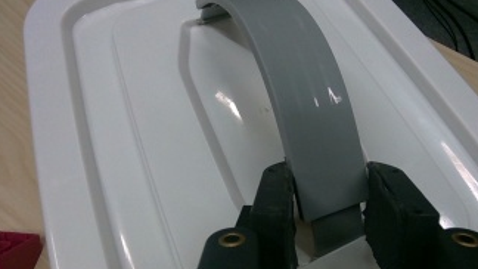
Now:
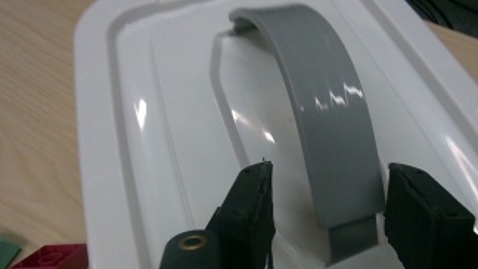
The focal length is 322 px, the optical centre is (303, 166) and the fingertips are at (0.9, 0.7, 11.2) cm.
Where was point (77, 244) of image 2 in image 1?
[30, 234]
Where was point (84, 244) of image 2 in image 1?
[39, 236]
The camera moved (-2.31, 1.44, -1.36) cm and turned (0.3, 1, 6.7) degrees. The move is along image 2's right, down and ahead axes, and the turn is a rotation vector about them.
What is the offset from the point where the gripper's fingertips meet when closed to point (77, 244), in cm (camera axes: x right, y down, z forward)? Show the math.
Match in image 1: (30, 234)
Lens distortion: small
Corrected for the turn = (30, 234) rotated by (-0.3, -1, -6.7) degrees = (30, 269)
Parallax in x = 30 - 77 = -47 px
Pixels from centre = 30 - 303 = -273 px
Depth = (focal length * move right - pixels from centre * move ahead) / parallax = (322 * (-2.31) - (-273) * (-1.36)) / (-47) = (-743.82 - 371.28) / (-47) = -1115.1 / (-47) = 23.7 cm
Right of the camera ≈ -16.8 cm
Down from the camera ≈ 5.8 cm
From the fingertips = (right, down, depth) - fingertips = (-16.8, 5.8, 23.7) - (0.9, 0.7, 11.2) = (-17.7, 5.1, 12.5) cm
Between the fingers? no
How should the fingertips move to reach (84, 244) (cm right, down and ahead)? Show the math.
Match in image 1: (39, 236)
Lens distortion: small
Corrected for the turn = (39, 236) rotated by (-0.3, -1, -6.7) degrees = (39, 270)
Parallax in x = 39 - 84 = -45 px
Pixels from centre = 39 - 303 = -264 px
Depth = (focal length * move right - pixels from centre * move ahead) / parallax = (322 * (-2.31) - (-264) * (-1.36)) / (-45) = (-743.82 - 359.04) / (-45) = -1102.86 / (-45) = 24.5 cm
Right of the camera ≈ -16.9 cm
Down from the camera ≈ 6.0 cm
From the fingertips = (right, down, depth) - fingertips = (-16.9, 6.0, 24.5) - (0.9, 0.7, 11.2) = (-17.8, 5.3, 13.3) cm
Between the fingers? no
